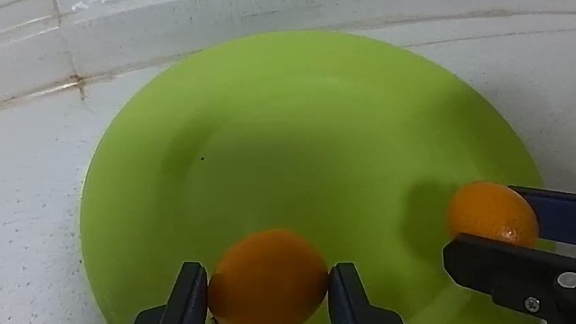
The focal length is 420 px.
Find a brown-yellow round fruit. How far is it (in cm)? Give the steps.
Pixel: (266, 284)
Endpoints: (229, 248), (302, 322)
Apparent size = √((302 − 229)² + (322 − 248)²) = 104 px
True size ≈ 2.9 cm
Depth = focal length × true size ÷ apparent size = 420 × 2.9 ÷ 104 = 11.7 cm
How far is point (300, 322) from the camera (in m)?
0.112
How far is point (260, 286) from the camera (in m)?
0.108
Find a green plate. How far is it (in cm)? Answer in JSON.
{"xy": [342, 140], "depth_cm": 21.1}
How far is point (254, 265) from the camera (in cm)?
11.1
